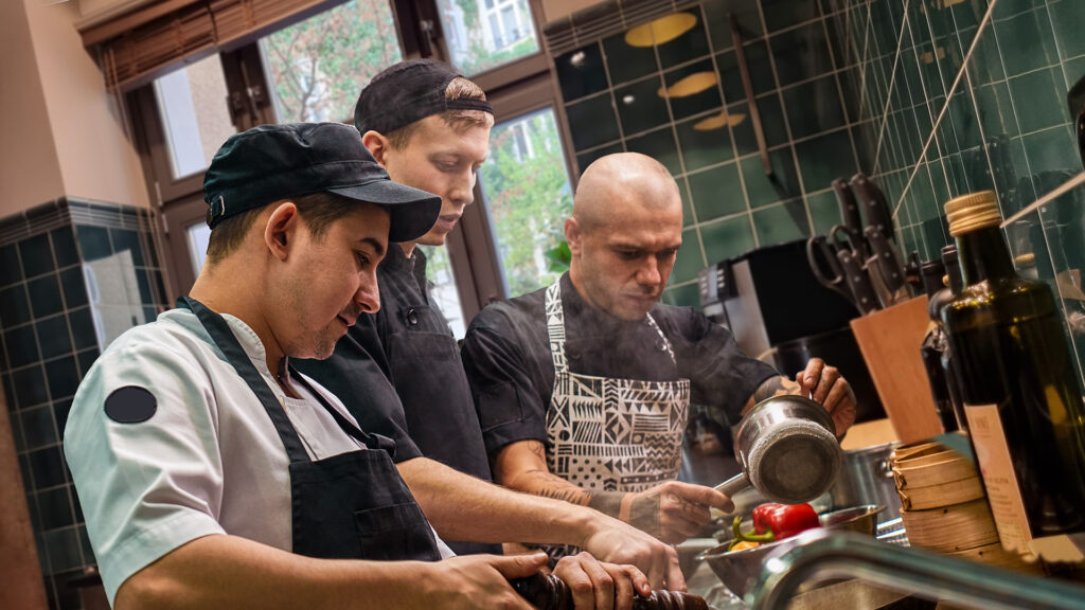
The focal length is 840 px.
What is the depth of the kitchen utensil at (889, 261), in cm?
110.5
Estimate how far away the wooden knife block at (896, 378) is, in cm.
95.2
